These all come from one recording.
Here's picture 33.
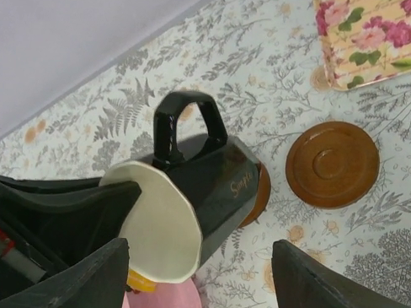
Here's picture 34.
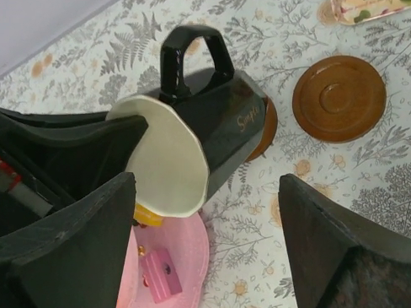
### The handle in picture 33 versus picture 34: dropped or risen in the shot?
dropped

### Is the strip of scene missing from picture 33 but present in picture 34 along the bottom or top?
bottom

